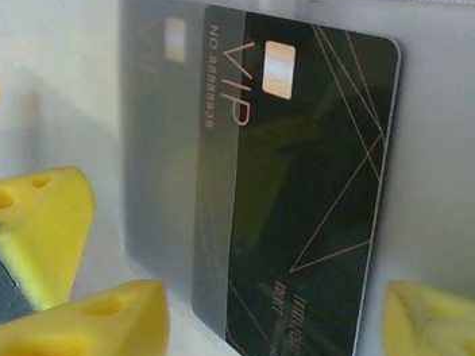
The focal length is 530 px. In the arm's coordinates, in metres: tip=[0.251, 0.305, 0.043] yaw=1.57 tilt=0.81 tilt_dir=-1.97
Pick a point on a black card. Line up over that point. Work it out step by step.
Black card: at (298, 95)
Where the gripper would land: (357, 260)
Error right in the image: about -0.016 m
Error up in the image: about 0.034 m
Image right, in the arm's axes = (cos(yaw), sin(yaw)) = (cos(1.57), sin(1.57)) = (0.001, 1.000)
Image up, in the arm's axes = (-sin(yaw), cos(yaw)) = (-1.000, 0.001)
Move = error right * image right + error up * image up = -0.016 * (0.001, 1.000) + 0.034 * (-1.000, 0.001) = (-0.034, -0.016) m
Goal = tip + move = (0.251, 0.305) + (-0.034, -0.016) = (0.217, 0.289) m
Distance to move = sqrt((-0.034)^2 + (-0.016)^2) = 0.038 m
Lined up to begin with (within 0.02 m)? 0.038 >= 0.02, so no
